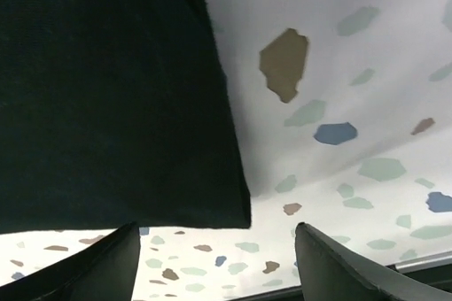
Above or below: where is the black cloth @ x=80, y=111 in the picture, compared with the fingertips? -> Above
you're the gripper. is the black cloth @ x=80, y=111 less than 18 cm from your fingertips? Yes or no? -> Yes
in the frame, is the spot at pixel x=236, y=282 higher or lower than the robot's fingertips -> Lower
